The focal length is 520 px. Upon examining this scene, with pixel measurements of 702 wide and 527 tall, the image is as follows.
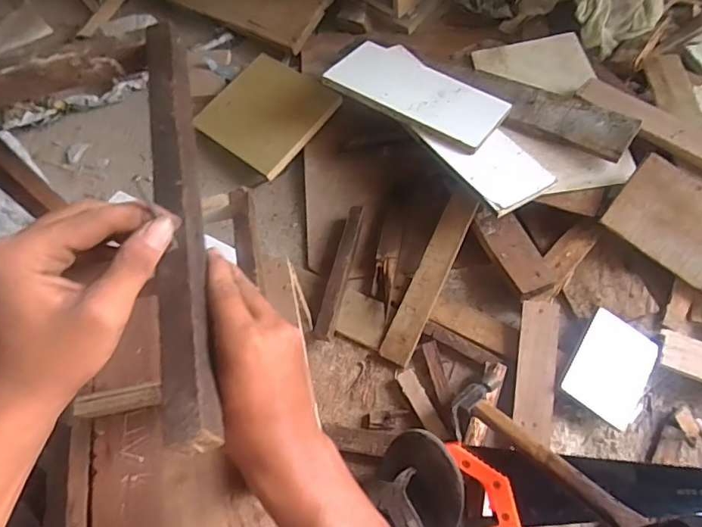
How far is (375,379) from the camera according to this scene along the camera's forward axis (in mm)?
752

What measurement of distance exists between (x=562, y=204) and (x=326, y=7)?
0.640m

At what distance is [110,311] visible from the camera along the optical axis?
27.0 cm

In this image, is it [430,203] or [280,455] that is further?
[430,203]

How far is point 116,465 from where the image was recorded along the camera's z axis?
520 mm

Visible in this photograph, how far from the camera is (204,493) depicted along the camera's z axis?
49.9 centimetres

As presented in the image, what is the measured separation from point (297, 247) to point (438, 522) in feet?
1.512

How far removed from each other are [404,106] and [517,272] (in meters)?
0.320

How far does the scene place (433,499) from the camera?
2.039ft

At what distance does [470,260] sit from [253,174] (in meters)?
0.424

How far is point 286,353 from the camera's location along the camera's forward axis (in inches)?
12.53

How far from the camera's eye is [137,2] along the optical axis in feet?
3.926

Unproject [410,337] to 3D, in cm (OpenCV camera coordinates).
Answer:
(8.7, 10.7, 75.4)

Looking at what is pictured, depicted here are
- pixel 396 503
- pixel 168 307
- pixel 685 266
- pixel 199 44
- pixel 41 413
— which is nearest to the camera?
pixel 41 413

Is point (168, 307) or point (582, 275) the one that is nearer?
point (168, 307)

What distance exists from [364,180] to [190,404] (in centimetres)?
64.2

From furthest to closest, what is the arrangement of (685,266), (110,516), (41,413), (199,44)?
1. (199,44)
2. (685,266)
3. (110,516)
4. (41,413)

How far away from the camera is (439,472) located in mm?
619

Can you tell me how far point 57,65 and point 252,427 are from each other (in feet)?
1.092

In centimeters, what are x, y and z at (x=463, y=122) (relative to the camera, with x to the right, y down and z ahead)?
(17.6, -22.1, 80.5)

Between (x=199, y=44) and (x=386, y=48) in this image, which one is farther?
(x=199, y=44)

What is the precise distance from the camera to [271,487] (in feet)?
1.002

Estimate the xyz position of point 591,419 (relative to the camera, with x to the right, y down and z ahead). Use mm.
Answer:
(328, 213, 692)
